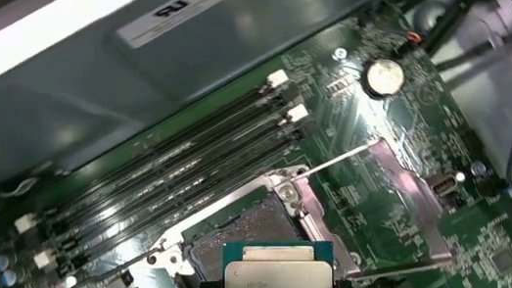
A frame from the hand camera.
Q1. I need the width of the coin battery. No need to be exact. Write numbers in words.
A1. One inch.

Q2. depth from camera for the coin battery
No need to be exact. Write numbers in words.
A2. Eight inches.

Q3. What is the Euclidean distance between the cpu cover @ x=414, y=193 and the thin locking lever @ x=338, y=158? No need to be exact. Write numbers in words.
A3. Two inches.

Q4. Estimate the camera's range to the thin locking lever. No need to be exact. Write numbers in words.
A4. Eight inches.

